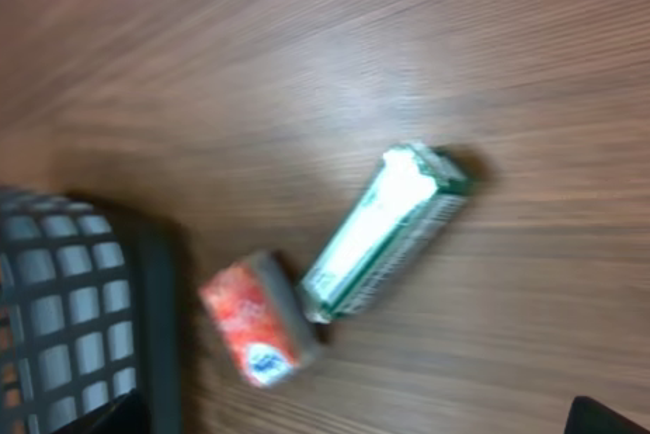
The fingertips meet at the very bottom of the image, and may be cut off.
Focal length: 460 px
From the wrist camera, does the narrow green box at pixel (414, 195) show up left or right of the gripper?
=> right
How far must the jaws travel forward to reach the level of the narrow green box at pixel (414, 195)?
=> 0.117 meters
